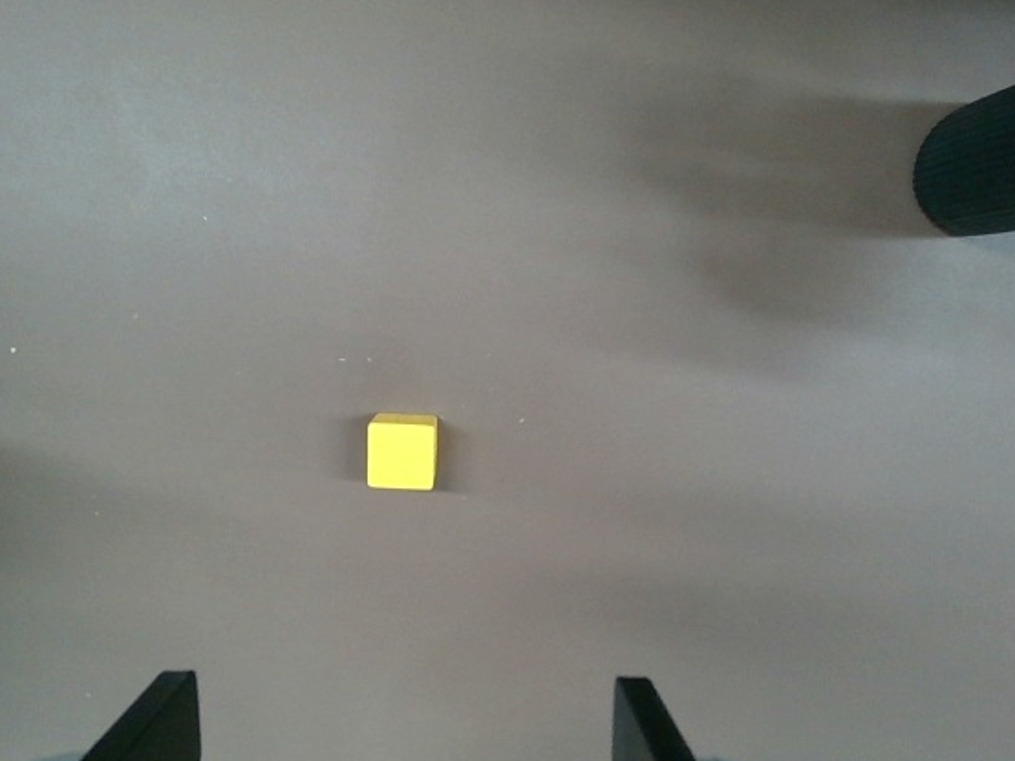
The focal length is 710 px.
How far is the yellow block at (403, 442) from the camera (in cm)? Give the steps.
Physical span ≈ 5.6 cm
Endpoints: (403, 414), (403, 489)
Apparent span = 489 − 414 = 75 px
Depth = focal length × physical span / apparent span = 710 × 5.6 / 75 = 53.0 cm
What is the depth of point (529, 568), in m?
0.59
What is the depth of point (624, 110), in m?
0.52
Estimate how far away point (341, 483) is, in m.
0.58
